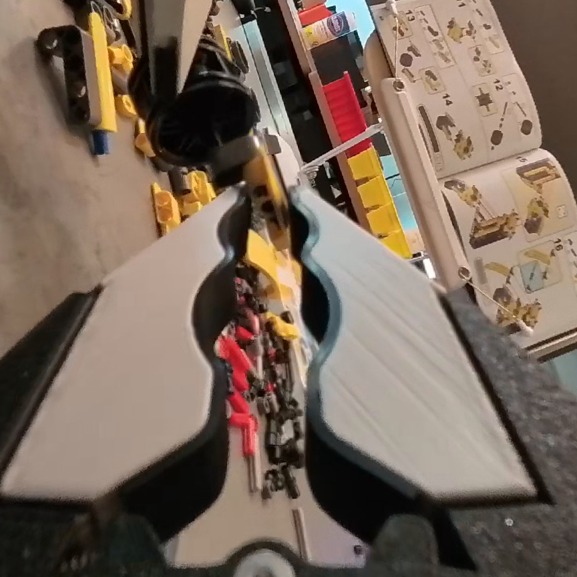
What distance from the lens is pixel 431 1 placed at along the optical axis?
20.87 inches

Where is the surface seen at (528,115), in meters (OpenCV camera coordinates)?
(0.241, -0.178, 0.535)

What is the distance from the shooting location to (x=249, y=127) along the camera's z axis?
0.137 m

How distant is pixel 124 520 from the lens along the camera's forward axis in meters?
0.063

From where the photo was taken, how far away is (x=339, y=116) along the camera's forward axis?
1.924 meters

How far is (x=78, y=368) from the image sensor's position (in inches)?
3.20

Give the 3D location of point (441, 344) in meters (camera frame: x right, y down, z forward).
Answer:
(0.024, 0.008, 0.087)

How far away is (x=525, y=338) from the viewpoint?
1.764 ft

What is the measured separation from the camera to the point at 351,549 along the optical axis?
1.144ft

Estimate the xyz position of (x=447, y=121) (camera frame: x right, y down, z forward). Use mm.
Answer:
(154, -166, 516)

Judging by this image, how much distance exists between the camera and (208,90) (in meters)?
0.131

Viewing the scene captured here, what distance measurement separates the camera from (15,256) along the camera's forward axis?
4.97 inches
